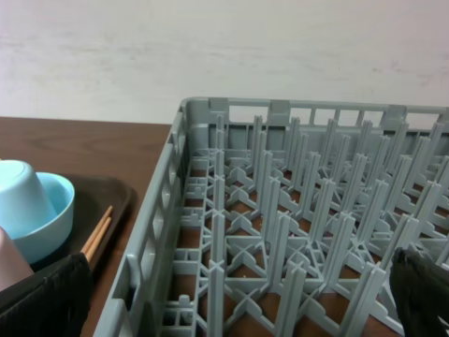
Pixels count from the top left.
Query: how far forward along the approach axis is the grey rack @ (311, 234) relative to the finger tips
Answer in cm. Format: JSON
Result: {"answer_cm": 19.6}
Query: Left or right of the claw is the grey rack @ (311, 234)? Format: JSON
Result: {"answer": "right"}
